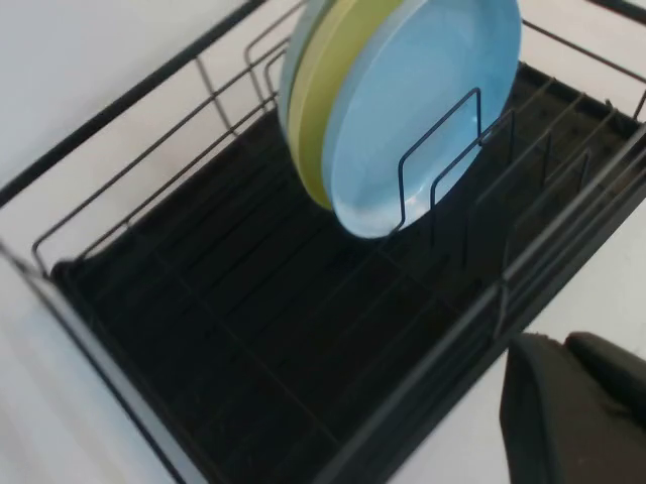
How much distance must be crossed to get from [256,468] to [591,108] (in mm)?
373

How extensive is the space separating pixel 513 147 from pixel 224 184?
0.241 meters

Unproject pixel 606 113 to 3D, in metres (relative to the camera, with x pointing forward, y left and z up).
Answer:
(0.483, -0.227, 0.107)

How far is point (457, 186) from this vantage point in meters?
0.481

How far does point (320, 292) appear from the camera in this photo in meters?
0.466

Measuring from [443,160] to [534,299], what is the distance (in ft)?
0.403

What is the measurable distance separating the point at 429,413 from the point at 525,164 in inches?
8.09

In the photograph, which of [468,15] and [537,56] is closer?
[468,15]

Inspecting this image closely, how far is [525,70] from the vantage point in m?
0.524

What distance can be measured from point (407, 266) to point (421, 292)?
0.080 ft

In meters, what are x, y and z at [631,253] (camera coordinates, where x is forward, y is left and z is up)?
(0.446, -0.228, -0.002)

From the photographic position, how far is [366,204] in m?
0.442

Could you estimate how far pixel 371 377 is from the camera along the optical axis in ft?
1.378

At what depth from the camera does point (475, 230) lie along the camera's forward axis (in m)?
0.457

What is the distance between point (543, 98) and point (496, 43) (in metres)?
0.120

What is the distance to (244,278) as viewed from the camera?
48.2cm

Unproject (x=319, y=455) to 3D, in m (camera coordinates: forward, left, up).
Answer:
(0.401, -0.002, -0.134)

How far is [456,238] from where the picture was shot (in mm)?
459

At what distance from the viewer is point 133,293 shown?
0.501m
